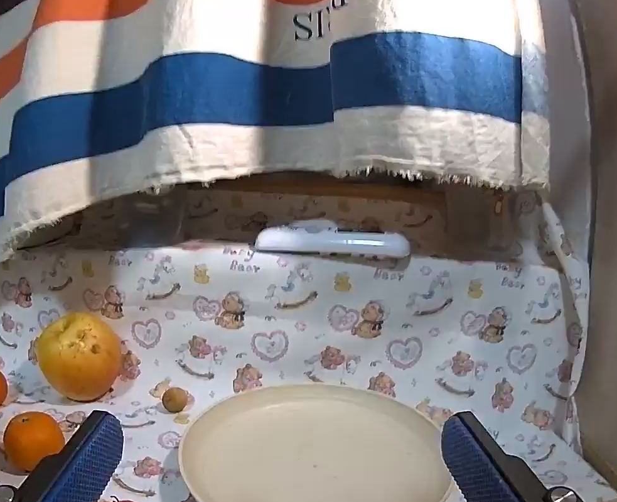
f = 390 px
The spot at pixel column 509, row 112 appears at a camera distance of 26.9 centimeters.
The camera depth at the spot at pixel column 314, row 417 is 30.8 centimeters.
The camera sees the spot at pixel column 93, row 78 at a depth of 29.5 centimeters.
Measured from the camera, the spot at pixel column 432, row 482 is 22.1 centimeters away.
The spot at pixel column 105, row 4 appears at a camera distance of 28.4 centimeters.
Going straight from the spot at pixel column 432, row 482 to the spot at pixel column 530, row 359 covers 19.8 centimeters.
